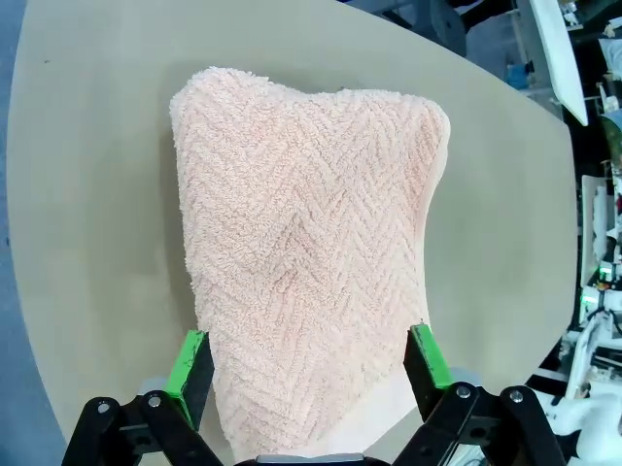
Prompt: The towel at 311,252 — depth?
1. 89 millimetres
2. 189 millimetres
3. 130 millimetres
Response: 2

Prompt: The surface at 477,158 — depth?
1. 905 millimetres
2. 201 millimetres
3. 95 millimetres
4. 427 millimetres
Response: 4

Prompt: The surface at 42,43 — depth?
1. 233 millimetres
2. 147 millimetres
Response: 2

Prompt: The surface at 259,370 — depth?
1. 103 millimetres
2. 175 millimetres
3. 298 millimetres
4. 506 millimetres
Response: 2

Prompt: The surface at 143,282 — depth?
1. 357 millimetres
2. 199 millimetres
Response: 2

Prompt: The surface at 413,16 — depth?
1. 1239 millimetres
2. 2530 millimetres
3. 607 millimetres
4. 5168 millimetres
Response: 1

